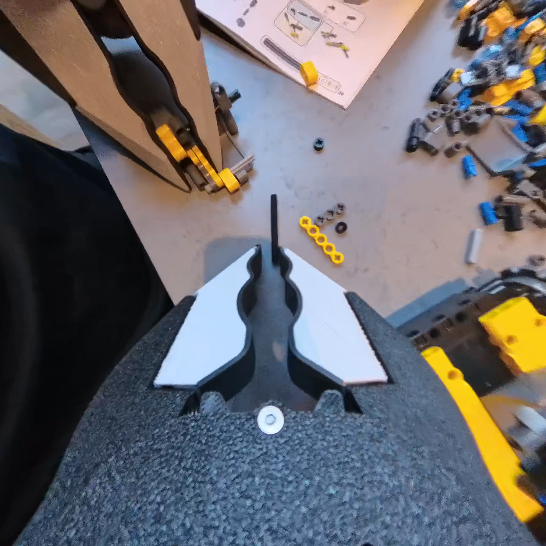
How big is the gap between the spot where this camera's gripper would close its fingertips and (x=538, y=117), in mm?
205

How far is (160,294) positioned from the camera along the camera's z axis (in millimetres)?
178

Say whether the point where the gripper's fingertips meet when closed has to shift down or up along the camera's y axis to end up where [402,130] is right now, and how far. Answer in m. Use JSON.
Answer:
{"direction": "up", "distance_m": 0.089}

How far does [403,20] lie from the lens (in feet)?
0.585

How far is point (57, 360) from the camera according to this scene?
0.120 m

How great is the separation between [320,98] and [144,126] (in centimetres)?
12.6

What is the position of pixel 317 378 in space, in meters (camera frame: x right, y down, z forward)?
(0.013, 0.031, 0.068)

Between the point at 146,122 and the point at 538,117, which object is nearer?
the point at 146,122

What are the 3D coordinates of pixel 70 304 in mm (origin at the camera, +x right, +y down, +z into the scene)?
(-115, 18, 130)

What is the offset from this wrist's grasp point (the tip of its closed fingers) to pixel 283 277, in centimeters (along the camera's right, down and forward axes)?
(0.7, 1.7, -0.6)

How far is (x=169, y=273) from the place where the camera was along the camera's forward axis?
0.155 meters

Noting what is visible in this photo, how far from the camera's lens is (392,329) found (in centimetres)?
8.0

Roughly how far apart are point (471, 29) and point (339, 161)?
0.140 m

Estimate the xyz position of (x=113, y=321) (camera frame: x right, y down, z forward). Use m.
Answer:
(-0.105, 0.032, 0.151)

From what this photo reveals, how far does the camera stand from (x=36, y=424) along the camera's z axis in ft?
0.368

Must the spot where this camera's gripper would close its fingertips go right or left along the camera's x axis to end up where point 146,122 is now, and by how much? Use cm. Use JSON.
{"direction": "left", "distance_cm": 7.0}

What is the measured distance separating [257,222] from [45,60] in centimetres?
12.1

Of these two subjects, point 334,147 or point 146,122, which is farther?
point 334,147

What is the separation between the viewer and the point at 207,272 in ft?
0.507

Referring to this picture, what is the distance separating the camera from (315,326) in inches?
3.19

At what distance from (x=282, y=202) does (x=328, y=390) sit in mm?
128

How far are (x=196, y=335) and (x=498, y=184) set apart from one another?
21.5 cm

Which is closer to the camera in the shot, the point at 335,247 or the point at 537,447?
the point at 537,447

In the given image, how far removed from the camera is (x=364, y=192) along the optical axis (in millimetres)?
160

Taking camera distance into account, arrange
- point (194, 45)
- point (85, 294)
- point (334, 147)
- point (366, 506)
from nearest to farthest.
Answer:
point (366, 506)
point (194, 45)
point (85, 294)
point (334, 147)

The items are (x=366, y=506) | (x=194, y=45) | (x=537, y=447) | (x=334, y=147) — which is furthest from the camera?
(x=334, y=147)

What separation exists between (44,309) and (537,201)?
0.995ft
